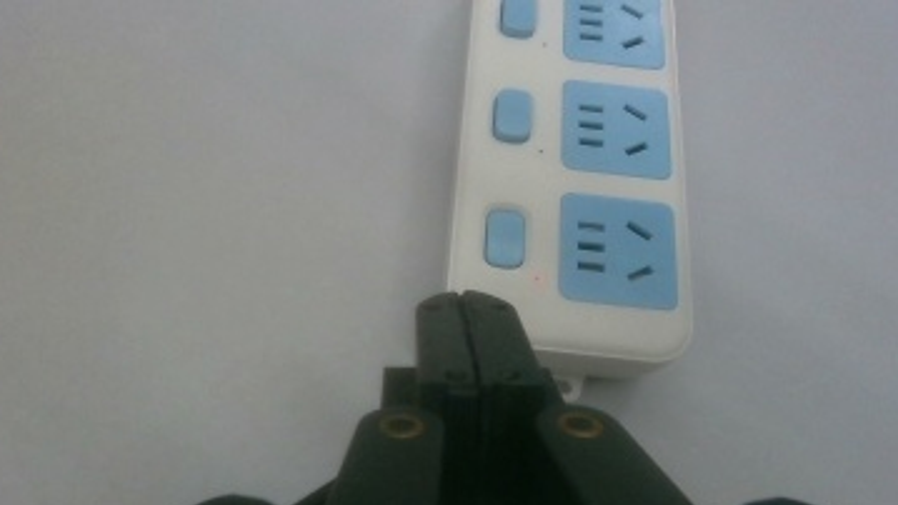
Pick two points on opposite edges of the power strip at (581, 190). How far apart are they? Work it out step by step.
Physical span ~ 6.9 cm
Edges: (456, 190), (684, 190)
Span in pixels = 684 - 456 = 228 px
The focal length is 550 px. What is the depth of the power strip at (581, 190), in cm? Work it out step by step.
Distance = focal length * physical span / span in pixels = 550 * 6.9 / 228 = 16.6 cm
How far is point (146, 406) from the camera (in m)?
0.17
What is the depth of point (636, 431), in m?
0.17
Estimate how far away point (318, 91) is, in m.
0.21
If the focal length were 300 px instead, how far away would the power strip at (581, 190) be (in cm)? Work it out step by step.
Distance = focal length * physical span / span in pixels = 300 * 6.9 / 228 = 9.1 cm
